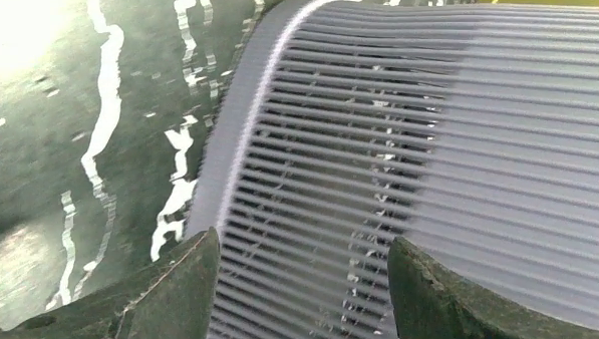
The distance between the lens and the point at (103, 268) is 17.7cm.
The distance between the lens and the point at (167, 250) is 20.1cm.
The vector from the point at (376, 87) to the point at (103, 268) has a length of 13.7cm.
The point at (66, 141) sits 15.8cm from the camera.
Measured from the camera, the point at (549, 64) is 16.2cm away.
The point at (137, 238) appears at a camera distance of 18.8cm.
